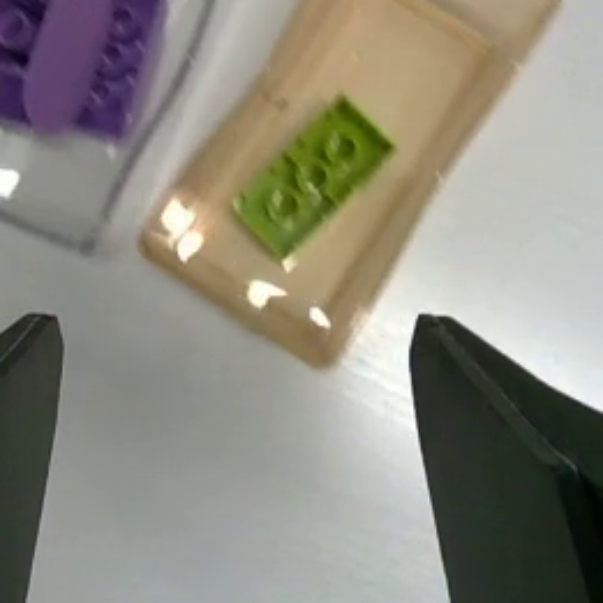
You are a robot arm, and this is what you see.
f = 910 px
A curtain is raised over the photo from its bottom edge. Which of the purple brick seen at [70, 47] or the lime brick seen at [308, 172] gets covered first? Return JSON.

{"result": "the lime brick"}

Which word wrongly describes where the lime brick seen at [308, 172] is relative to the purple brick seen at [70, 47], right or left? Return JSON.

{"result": "left"}

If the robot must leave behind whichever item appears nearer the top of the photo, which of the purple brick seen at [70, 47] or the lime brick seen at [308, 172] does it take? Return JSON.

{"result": "the lime brick"}

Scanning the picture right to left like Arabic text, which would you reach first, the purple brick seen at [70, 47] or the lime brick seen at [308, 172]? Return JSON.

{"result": "the lime brick"}

